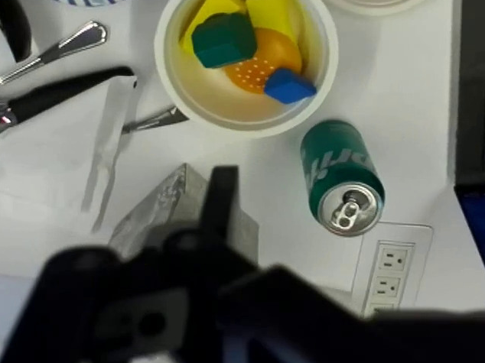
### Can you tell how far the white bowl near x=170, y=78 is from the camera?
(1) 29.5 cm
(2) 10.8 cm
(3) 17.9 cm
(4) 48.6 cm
4

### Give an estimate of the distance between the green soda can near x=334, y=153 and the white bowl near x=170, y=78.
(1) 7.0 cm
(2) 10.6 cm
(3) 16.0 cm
3

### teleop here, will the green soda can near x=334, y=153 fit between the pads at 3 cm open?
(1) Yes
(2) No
2

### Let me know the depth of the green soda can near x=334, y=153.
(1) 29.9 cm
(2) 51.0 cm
2

